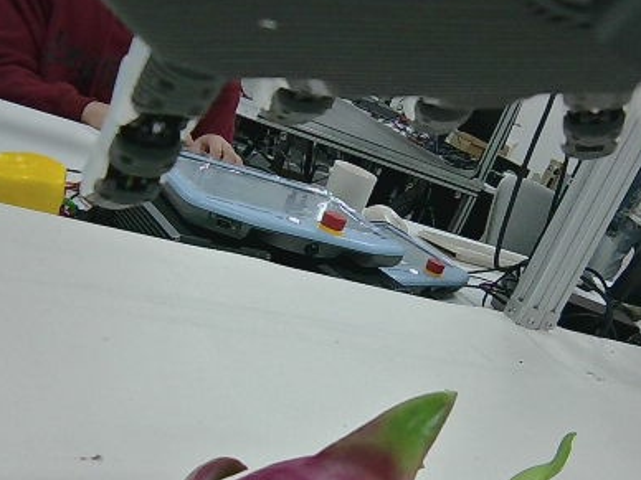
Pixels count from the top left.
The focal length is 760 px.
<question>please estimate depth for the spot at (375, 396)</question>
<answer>54.6 centimeters from the camera.</answer>
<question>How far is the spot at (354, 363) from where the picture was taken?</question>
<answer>58.4 centimeters.</answer>
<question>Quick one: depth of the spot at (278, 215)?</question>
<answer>About 84.0 centimeters.</answer>
